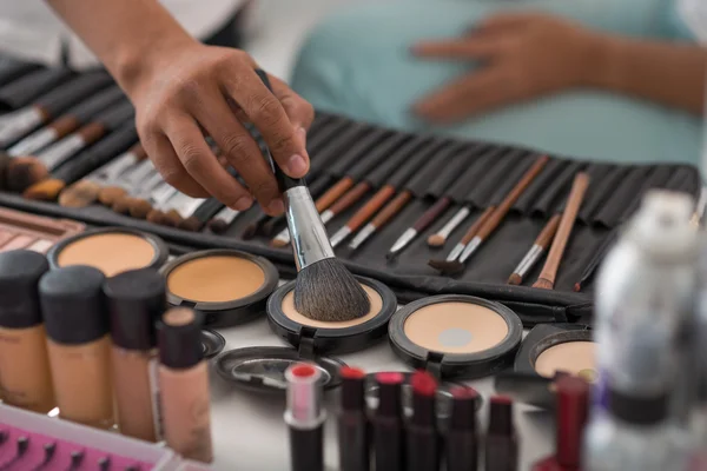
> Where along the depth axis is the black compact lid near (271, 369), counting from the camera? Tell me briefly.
72 centimetres, roughly.
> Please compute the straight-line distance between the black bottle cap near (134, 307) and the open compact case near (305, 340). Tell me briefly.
12 centimetres
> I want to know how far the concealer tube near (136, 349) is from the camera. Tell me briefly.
Maybe 64 centimetres.
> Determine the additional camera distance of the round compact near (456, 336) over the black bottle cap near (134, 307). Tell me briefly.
10 centimetres behind.
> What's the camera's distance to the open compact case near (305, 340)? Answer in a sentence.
I'd say 73 centimetres.
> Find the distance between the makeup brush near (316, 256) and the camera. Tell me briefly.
Somewhere near 74 centimetres.
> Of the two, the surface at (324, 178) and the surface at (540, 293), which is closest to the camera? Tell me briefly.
The surface at (540, 293), by the look of it.
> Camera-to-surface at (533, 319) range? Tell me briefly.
Roughly 76 centimetres.
